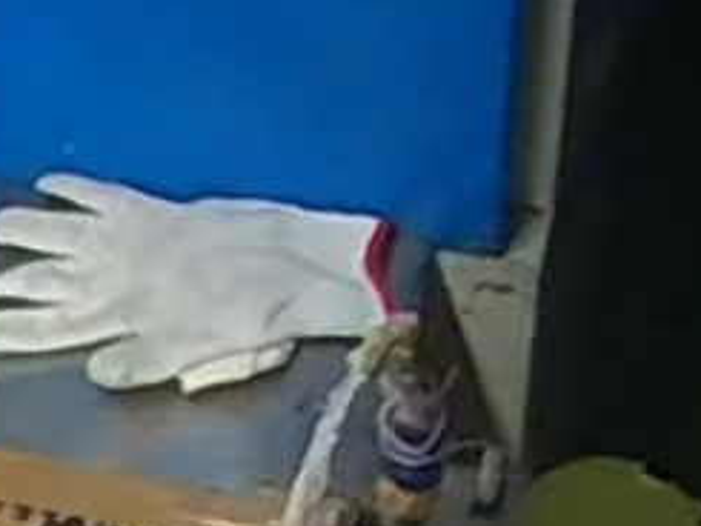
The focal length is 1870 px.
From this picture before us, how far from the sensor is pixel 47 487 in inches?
30.17

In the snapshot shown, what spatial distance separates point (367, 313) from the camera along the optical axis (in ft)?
2.74

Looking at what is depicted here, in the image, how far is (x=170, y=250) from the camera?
2.792 ft

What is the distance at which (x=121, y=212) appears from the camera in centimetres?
87.5

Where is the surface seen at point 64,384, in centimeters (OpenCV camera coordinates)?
(-12.4, 5.3, 80.6)

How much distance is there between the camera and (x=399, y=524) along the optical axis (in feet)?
2.53

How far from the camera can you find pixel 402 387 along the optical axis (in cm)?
73.0

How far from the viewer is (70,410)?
2.608 ft

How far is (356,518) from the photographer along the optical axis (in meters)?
0.76

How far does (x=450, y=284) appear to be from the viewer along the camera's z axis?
2.915 ft
